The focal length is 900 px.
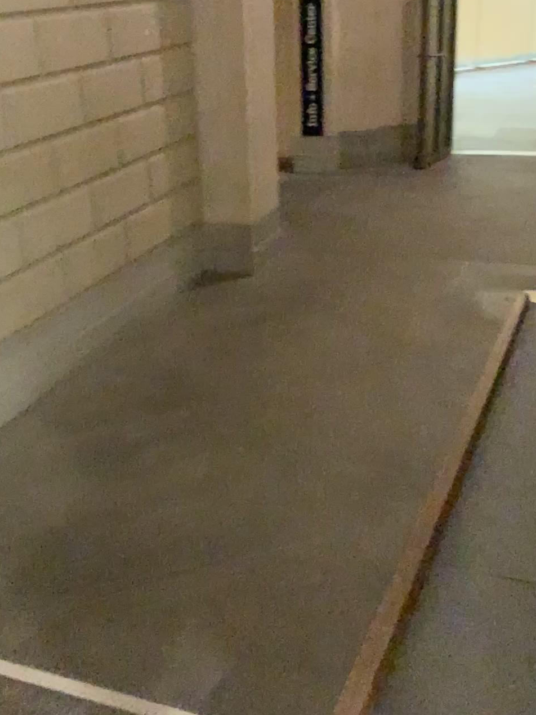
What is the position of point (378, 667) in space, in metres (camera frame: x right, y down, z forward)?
(0.25, 0.71, 2.12)

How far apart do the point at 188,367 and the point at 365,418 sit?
1045 mm

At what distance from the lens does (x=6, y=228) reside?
4.03 m

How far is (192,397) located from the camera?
14.2ft

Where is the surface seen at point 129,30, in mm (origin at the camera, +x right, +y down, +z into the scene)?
(-762, -1801, 4878)

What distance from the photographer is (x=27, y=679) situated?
2471 millimetres

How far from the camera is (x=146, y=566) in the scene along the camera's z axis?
3.13 metres

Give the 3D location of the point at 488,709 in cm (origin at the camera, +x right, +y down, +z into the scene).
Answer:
(48, 77, 204)

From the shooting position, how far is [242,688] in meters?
2.57

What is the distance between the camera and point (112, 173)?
490cm

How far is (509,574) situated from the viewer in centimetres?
256

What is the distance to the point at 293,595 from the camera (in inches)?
117

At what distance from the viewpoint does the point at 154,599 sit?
296 centimetres

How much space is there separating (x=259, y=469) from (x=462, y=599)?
1392 millimetres
